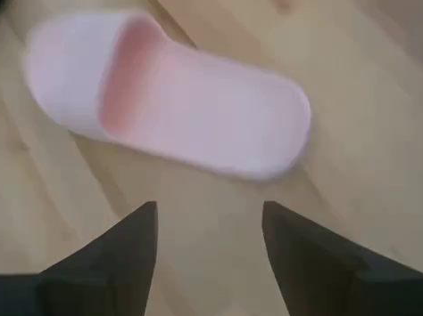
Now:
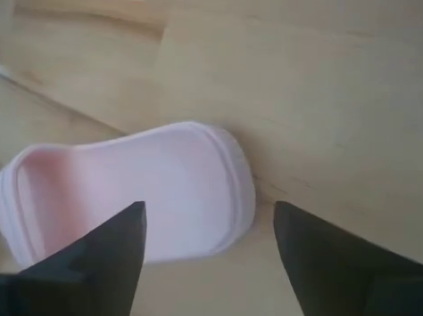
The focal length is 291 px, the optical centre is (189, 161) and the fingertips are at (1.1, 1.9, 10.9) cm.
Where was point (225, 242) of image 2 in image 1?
[268, 173]
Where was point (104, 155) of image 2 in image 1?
[193, 62]
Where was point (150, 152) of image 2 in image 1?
[238, 82]
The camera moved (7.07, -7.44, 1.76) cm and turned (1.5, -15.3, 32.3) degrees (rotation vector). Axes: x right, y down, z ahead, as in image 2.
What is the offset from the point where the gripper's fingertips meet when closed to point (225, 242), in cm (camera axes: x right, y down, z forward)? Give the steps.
Same point in image 1: (268, 173)
Lens distortion: small
Without the rotation = (268, 173) rotated by (-1.5, 15.3, -32.3) degrees = (351, 110)
Disparity in y = 110 - 242 = -132 px
Pixels from centre = 110 - 161 = -51 px
Depth = (focal length * move down - pixels from centre * move ahead) / disparity = (291 * (-7.44) - (-51) * 1.76) / (-132) = (-2165.04 - (-89.76)) / (-132) = -2075.28 / (-132) = 15.7 cm
Right of the camera = (x - centre x) * depth / focal length = (225 - 189) * 15.7 / 291 = 1.9 cm
Down from the camera = (y - centre y) * depth / focal length = (242 - 161) * 15.7 / 291 = 4.4 cm
Offset = (right, down, depth) - fingertips = (1.9, 4.4, 15.7) - (1.1, 1.9, 10.9) = (0.8, 2.5, 4.8) cm
Is that point where the fingertips would close? no
